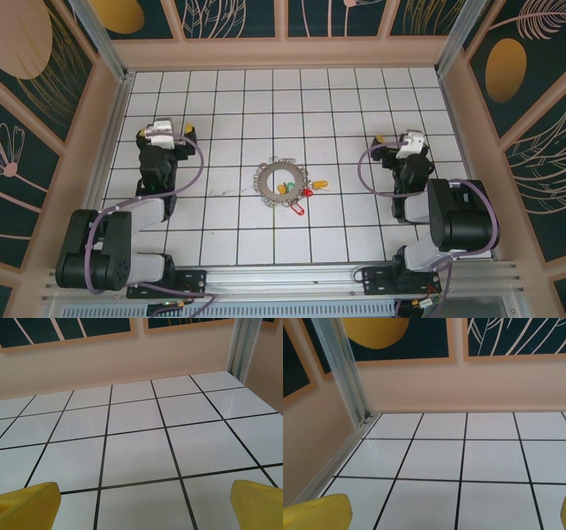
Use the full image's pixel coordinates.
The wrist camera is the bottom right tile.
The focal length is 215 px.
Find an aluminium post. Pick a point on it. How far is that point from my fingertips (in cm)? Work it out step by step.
Where the fingertips would meet: pixel (456, 504), depth ≈ 9.4 cm
Aluminium post: pixel (343, 361), depth ≈ 46.3 cm
Ahead = object depth − fingertip depth = 46.3 − 9.4 = 36.9 cm
Right of the fingertips ≈ -24.1 cm
Down from the fingertips ≈ -17.8 cm
Total distance = √(ahead² + right² + down²) = √(36.9² + (-24.1)² + (-17.8)²) = 47.5 cm
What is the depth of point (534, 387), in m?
0.469
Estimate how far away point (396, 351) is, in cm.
46.3
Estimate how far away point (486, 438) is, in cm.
39.3
